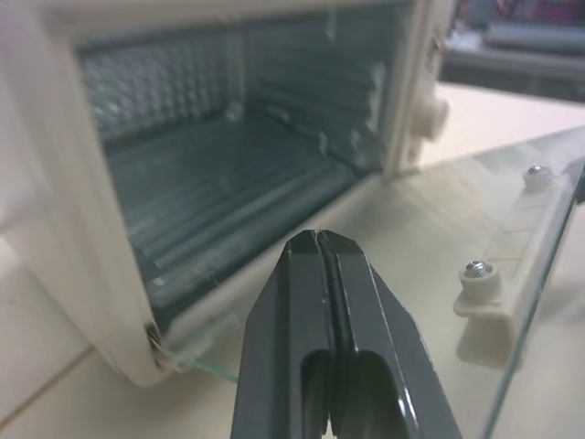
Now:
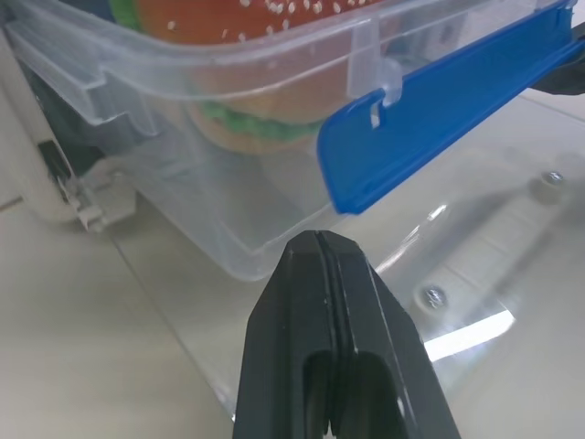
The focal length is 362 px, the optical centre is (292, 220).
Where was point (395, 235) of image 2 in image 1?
hidden
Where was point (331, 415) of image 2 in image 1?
on the gripper
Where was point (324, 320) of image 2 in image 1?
on the gripper
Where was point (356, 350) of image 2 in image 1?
on the gripper
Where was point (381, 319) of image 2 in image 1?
on the gripper
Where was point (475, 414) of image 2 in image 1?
out of view
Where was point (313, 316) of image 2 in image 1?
on the gripper
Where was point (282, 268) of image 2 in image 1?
on the gripper
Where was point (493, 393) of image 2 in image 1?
out of view
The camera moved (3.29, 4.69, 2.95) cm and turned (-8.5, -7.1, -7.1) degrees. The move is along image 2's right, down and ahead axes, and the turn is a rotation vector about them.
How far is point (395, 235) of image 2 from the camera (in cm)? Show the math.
Match in image 1: hidden, so can't triangulate
Depth by eye ≈ 18.5 cm
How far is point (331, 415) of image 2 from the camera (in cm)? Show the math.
Match in image 1: it moves with the camera, so can't triangulate
Depth by eye ≈ 6.3 cm
